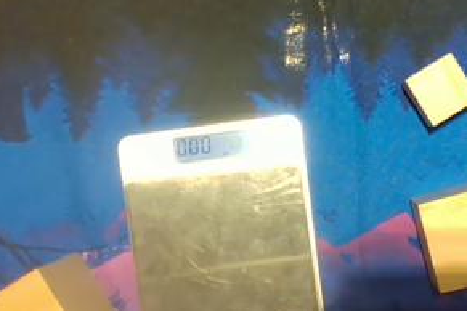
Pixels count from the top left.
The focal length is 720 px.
(1) In terms of actual physical length, which is longer, the scale at 214,177 or the tiny tan block at 442,92?
Solution: The scale.
(2) From the camera's view, compared with the tiny tan block at 442,92, is the scale at 214,177 right or left?
Solution: Left.
(3) Going by the picture alone, is the scale at 214,177 up or down from the tiny tan block at 442,92? One word.
Solution: Down.
